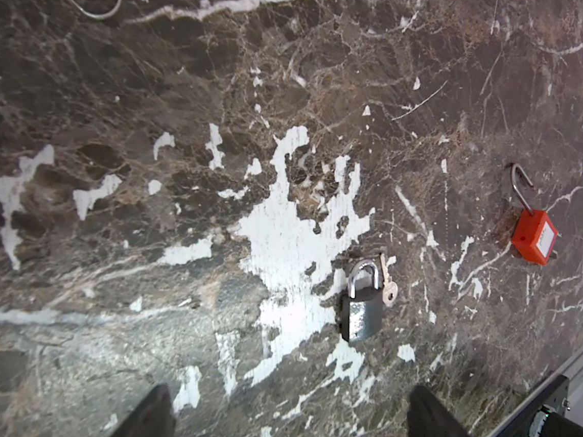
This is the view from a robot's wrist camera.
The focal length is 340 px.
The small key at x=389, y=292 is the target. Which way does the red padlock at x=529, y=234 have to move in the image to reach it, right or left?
left

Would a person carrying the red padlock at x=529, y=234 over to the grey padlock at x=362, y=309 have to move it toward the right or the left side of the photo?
left

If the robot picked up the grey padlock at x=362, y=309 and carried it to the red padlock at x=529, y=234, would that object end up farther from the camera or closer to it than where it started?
farther

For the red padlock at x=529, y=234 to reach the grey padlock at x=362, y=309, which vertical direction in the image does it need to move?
down

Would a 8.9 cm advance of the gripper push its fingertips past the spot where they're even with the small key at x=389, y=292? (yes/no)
no

